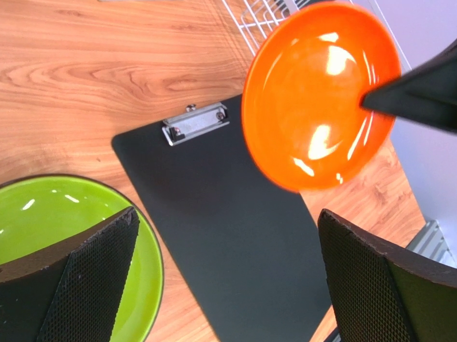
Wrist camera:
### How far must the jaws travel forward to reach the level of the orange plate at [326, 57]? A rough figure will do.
16cm.

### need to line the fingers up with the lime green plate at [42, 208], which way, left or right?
Left.

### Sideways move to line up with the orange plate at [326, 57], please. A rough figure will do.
Right 8cm.

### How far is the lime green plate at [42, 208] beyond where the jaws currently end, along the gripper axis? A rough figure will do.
5cm.

